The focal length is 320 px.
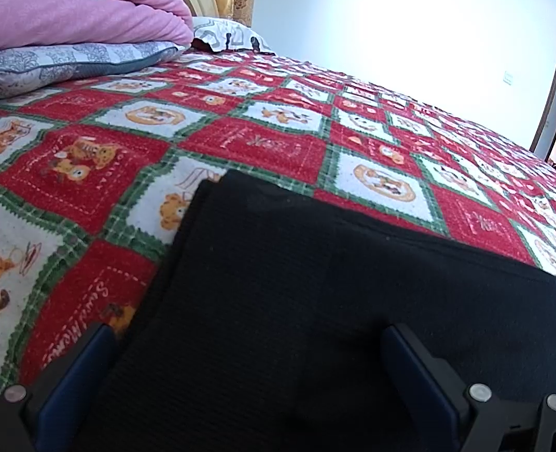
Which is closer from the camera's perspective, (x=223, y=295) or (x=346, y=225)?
(x=223, y=295)

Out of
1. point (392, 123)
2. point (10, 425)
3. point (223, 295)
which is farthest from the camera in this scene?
point (392, 123)

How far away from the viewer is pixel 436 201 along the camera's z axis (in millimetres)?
236

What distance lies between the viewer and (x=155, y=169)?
6.85 inches

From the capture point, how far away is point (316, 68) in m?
1.135

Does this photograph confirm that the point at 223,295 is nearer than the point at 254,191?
Yes

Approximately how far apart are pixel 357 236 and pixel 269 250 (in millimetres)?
36

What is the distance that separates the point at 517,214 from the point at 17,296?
0.448 metres

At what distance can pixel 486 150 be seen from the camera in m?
0.687

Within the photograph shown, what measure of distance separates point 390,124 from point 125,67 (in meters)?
0.443

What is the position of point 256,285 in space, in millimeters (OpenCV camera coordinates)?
(-7, 19, 102)

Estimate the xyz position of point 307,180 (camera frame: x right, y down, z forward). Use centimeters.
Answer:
(1.9, -2.9, 20.3)

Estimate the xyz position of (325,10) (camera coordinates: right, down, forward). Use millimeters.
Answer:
(379, -1528, 1864)

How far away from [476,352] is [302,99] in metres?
0.427

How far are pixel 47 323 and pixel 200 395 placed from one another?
2.63 inches

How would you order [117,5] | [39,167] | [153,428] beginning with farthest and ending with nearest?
[117,5] > [39,167] > [153,428]

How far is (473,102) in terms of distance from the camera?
1.970 meters

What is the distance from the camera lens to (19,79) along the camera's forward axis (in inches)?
8.59

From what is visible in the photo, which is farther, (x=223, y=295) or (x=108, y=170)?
(x=108, y=170)

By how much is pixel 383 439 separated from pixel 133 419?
78mm

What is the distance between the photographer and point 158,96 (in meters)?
0.298

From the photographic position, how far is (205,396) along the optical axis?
0.081 metres

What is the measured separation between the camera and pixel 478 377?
0.097 metres
